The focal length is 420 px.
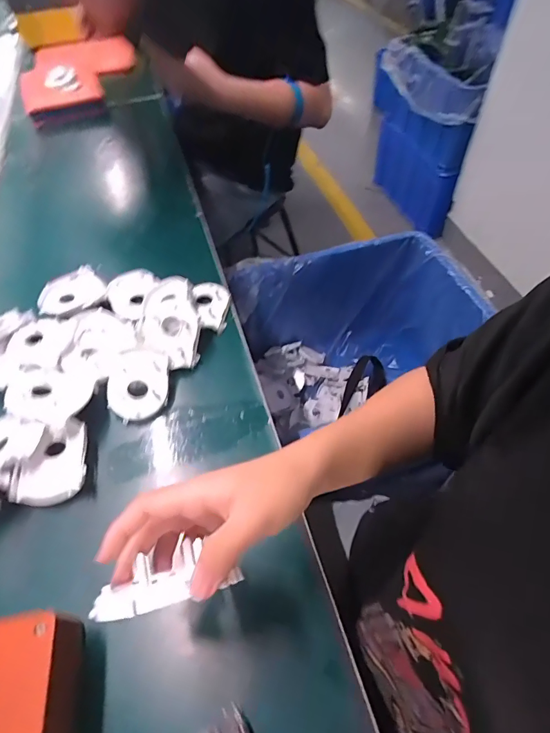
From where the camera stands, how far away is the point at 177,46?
105.9 centimetres

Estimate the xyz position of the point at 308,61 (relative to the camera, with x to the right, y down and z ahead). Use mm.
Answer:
(71, -655, 893)

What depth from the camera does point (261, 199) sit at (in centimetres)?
111.1

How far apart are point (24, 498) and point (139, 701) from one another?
204 millimetres

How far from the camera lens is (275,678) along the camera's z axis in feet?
1.111

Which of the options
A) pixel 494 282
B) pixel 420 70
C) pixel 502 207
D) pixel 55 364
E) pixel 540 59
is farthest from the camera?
pixel 494 282

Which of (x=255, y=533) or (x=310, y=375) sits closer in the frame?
(x=255, y=533)

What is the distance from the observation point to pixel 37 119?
863mm

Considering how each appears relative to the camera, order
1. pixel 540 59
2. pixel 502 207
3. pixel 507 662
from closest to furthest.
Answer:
pixel 507 662, pixel 540 59, pixel 502 207

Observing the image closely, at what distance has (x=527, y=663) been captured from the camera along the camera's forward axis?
205 mm

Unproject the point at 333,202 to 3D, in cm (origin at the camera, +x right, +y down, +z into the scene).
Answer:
(24.6, -69.1, 175.3)

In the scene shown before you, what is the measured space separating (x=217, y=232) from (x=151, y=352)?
775 millimetres

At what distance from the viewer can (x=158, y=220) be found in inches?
34.16

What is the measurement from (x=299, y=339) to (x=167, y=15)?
0.867 m

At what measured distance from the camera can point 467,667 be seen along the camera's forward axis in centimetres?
21.5

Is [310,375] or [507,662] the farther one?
[310,375]

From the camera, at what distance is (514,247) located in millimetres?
1357

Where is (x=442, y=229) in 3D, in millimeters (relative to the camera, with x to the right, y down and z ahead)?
(602, -493, 1499)

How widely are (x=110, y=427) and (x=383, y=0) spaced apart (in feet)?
8.415

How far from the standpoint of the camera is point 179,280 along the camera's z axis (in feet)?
1.759

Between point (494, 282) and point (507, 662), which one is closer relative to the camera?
point (507, 662)

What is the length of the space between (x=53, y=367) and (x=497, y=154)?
3.631ft

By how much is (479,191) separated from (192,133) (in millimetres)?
809
